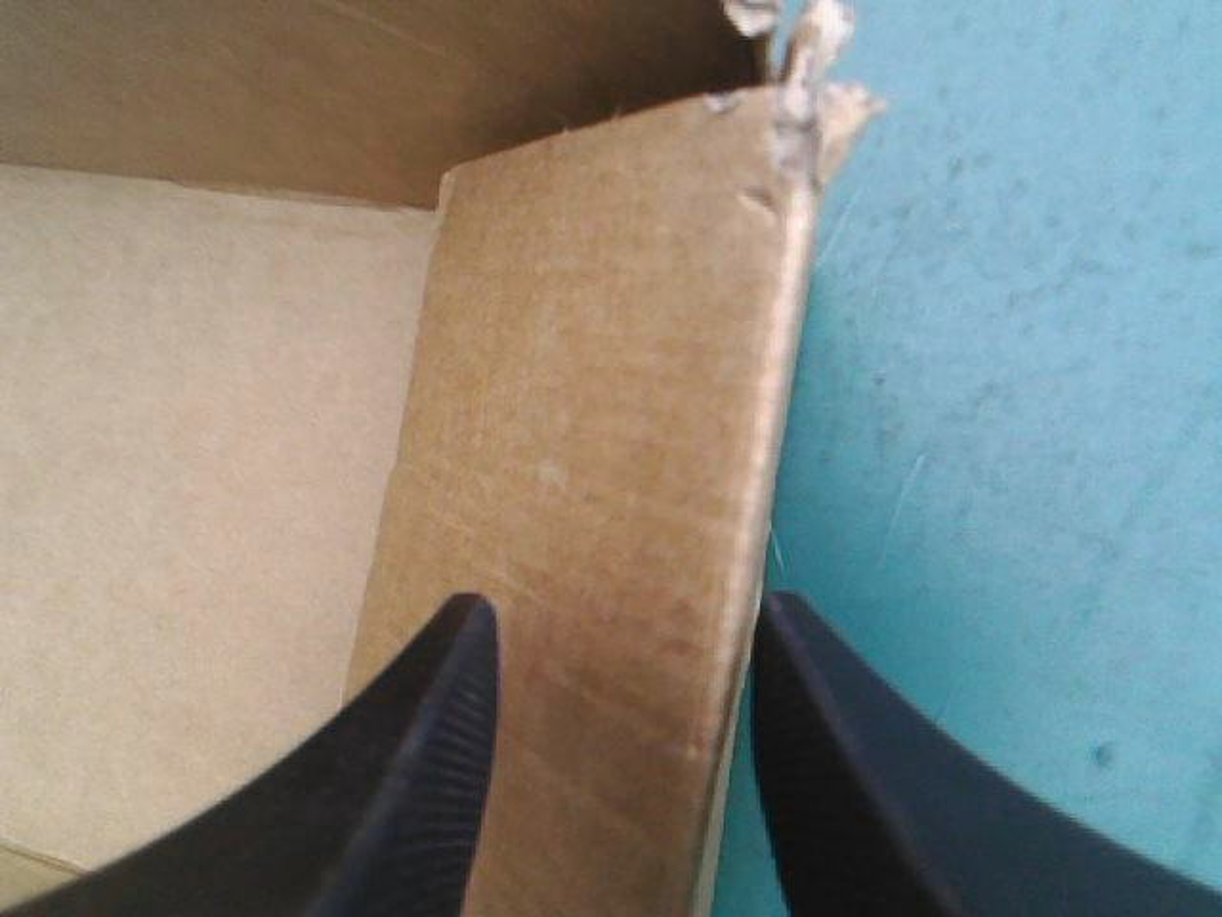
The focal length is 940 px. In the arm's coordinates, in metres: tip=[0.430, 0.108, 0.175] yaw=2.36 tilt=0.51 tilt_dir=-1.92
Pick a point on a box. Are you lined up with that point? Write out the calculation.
Box: pixel (401, 304)
Spot straight below the gripper: (705, 600)
Offset right in the image: about -0.075 m
Offset up in the image: about 0.069 m
Image right, in the arm's axes = (cos(yaw), sin(yaw)) = (cos(2.36), sin(2.36)) = (-0.710, 0.704)
Image up, in the arm's axes = (-sin(yaw), cos(yaw)) = (-0.704, -0.710)
Move = offset right * image right + offset up * image up = -0.075 * (-0.710, 0.704) + 0.069 * (-0.704, -0.710) = (0.005, -0.102) m
New position = tip + move = (0.430, 0.108) + (0.005, -0.102) = (0.435, 0.006) m
Length of the move = sqrt(0.005^2 + (-0.102)^2) = 0.102 m
Lined up (within 0.02 m)? 0.102 >= 0.02, so no
